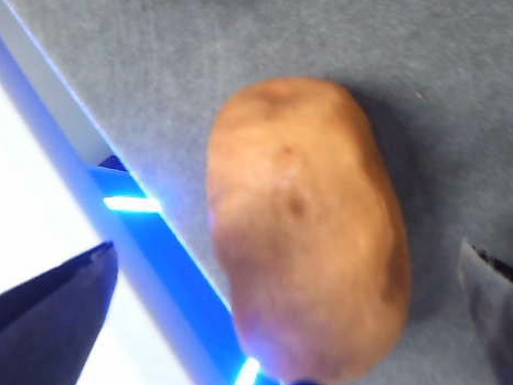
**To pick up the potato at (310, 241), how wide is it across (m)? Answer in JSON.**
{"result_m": 0.057}

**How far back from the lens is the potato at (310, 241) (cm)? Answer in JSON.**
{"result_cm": 13.7}

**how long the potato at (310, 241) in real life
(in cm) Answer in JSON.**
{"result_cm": 9.3}

